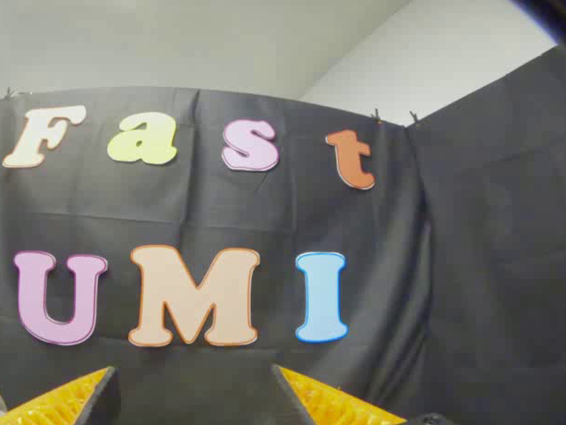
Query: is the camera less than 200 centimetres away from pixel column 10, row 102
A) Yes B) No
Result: A
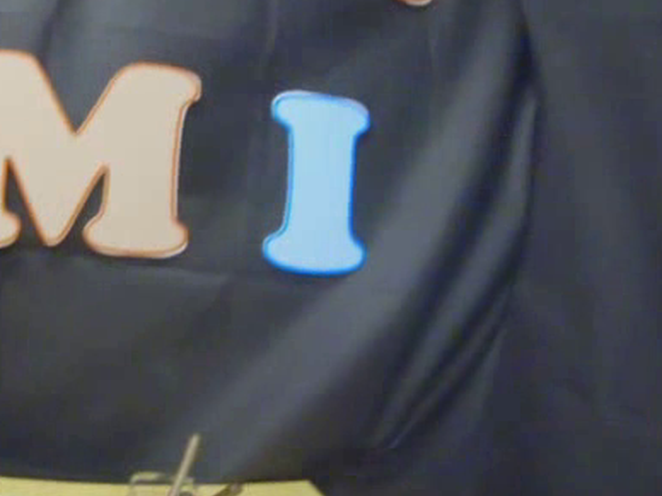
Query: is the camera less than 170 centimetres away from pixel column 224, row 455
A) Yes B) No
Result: A
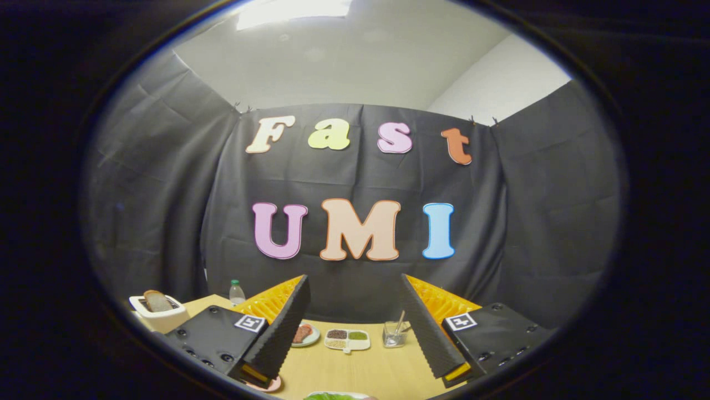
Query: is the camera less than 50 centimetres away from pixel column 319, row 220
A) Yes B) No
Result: B
